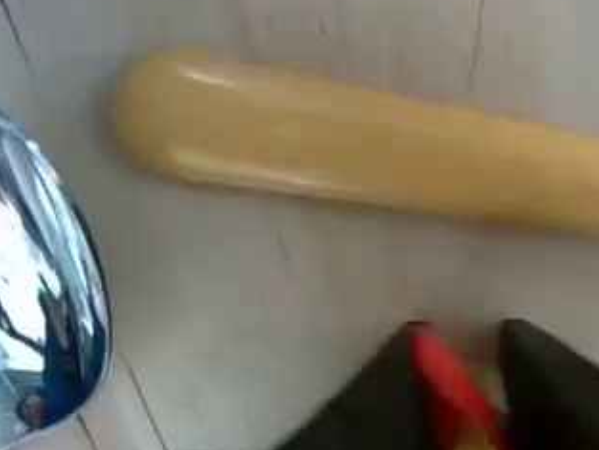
From the camera, how far is the point at (303, 403)? (in cm) Return JSON.
=> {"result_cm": 11.2}
How much distance lies between the point at (582, 299) and the yellow-handled utensil at pixel (443, 154), point to point? (in cm) Return JSON.
=> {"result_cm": 3.6}
Which is further off, the point at (169, 337) or the yellow-handled utensil at pixel (443, 154)? Return JSON.
=> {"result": "point at (169, 337)"}
Need depth of the point at (376, 115) from the camera. (in cm) Return JSON.
=> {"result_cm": 9.2}
Give me the range from the camera to the point at (397, 393). (in cm) Return JSON.
=> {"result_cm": 7.5}
